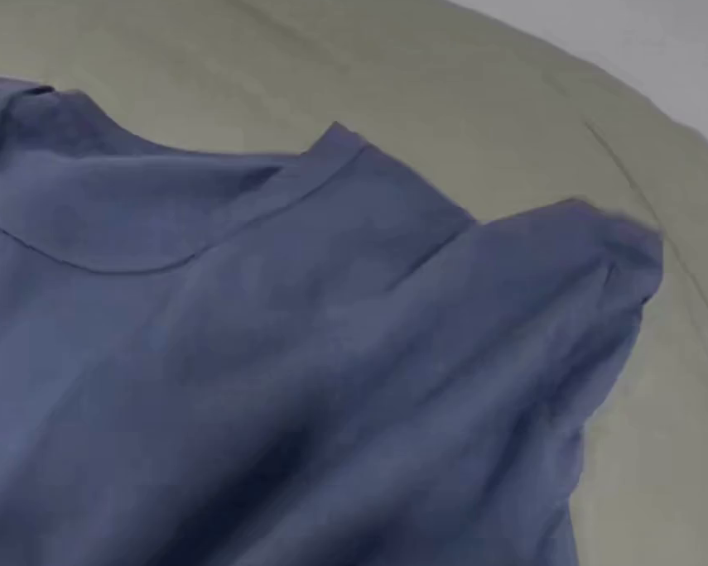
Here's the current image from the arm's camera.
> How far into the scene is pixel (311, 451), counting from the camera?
5.4 inches
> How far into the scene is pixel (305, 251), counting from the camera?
7.3 inches
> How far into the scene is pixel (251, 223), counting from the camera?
7.2 inches
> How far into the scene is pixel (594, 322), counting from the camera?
8.0 inches
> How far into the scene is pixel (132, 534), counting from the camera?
4.0 inches
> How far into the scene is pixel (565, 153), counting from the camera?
12.8 inches
